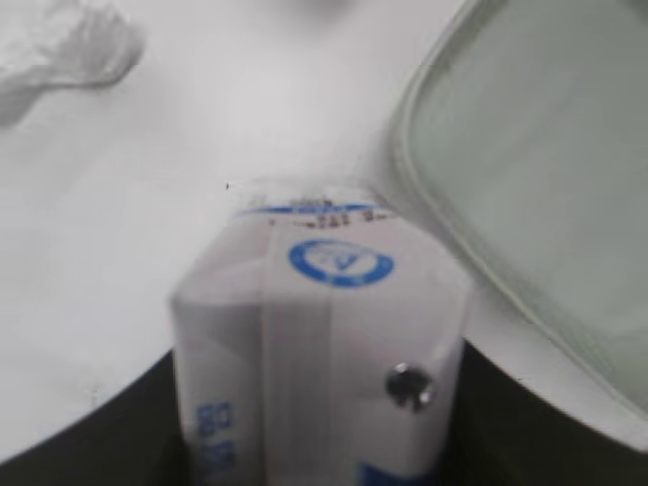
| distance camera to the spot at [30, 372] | 26 cm. |
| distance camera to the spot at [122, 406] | 7 cm. |
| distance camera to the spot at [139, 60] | 23 cm. |
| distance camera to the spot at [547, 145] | 24 cm. |
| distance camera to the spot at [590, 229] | 25 cm. |
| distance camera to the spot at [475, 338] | 26 cm. |
